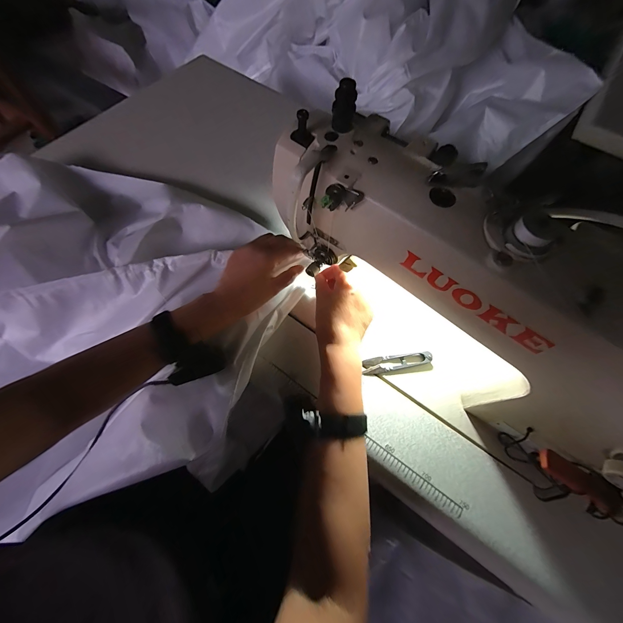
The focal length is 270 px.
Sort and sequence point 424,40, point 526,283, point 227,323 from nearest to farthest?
point 526,283 < point 227,323 < point 424,40

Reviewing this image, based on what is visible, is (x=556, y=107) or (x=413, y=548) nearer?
(x=413, y=548)

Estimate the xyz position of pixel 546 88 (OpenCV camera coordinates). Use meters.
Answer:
(0.653, -0.620, 0.761)

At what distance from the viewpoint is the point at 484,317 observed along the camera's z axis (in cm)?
22.2

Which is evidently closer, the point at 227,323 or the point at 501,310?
the point at 501,310

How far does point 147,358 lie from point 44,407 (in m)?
0.095

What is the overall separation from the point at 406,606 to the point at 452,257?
1.877 feet

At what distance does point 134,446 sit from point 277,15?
116.3 cm

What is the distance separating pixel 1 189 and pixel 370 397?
66.9 centimetres

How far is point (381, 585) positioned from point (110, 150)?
0.938 meters

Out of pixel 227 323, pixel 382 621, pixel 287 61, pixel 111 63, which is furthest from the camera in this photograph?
pixel 111 63

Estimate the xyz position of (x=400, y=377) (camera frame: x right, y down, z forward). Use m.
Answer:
(0.124, 0.092, 0.382)

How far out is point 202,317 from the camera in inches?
12.99

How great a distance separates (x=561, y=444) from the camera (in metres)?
0.288

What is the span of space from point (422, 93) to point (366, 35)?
8.23 inches

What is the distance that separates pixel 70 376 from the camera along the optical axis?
0.926 feet

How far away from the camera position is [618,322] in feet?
0.591

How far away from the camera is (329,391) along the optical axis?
0.298 metres

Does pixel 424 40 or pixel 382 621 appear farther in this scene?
pixel 424 40

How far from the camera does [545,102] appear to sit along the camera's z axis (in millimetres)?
767

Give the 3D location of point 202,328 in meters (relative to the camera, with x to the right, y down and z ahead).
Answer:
(-0.132, 0.020, 0.332)

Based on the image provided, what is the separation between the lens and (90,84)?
4.621ft

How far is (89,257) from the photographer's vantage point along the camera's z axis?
1.460 ft
